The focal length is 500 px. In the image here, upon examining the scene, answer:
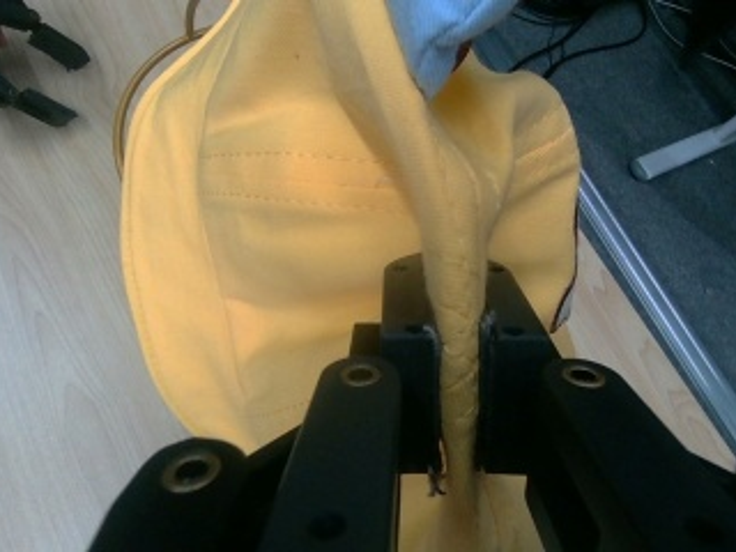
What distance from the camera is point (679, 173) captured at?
57.00 inches

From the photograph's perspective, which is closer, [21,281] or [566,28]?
[21,281]

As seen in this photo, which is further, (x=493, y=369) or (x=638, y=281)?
(x=638, y=281)

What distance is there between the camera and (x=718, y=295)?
1319 millimetres

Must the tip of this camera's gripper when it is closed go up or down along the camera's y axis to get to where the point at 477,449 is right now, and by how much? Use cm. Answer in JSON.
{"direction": "down", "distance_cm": 2.3}

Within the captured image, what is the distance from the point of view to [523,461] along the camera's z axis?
81 millimetres

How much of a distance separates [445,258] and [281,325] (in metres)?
0.092

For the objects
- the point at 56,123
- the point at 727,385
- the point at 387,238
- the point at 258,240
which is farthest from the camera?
the point at 727,385

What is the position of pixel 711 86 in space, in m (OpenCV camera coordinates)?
(1.166, -0.644, 1.626)

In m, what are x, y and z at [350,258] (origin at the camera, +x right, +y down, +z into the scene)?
(-0.005, -0.005, 0.147)

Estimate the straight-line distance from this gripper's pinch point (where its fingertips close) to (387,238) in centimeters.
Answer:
3.5

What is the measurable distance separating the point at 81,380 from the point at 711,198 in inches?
65.44

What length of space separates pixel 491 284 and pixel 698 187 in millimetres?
1681

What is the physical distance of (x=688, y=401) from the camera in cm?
47.2

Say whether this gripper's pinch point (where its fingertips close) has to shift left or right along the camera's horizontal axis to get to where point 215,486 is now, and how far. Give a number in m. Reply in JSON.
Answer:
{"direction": "left", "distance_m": 0.031}

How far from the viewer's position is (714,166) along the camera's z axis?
149.1 cm

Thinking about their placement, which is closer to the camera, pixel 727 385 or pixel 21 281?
pixel 21 281

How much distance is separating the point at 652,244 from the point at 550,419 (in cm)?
147.6

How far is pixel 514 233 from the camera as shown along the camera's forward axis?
13.9 cm

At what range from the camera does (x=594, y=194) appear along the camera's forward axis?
4.430 feet

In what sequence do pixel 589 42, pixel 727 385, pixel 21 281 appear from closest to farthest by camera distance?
1. pixel 21 281
2. pixel 727 385
3. pixel 589 42

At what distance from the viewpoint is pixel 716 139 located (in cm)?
148.8

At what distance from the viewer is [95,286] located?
15.65 inches

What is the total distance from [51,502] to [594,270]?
1.632 feet

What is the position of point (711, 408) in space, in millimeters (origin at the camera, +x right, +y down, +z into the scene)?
(856, 329, 1195)

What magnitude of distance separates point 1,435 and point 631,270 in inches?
52.70

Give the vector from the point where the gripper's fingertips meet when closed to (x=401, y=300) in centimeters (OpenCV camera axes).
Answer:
(-0.8, -0.2, -2.2)
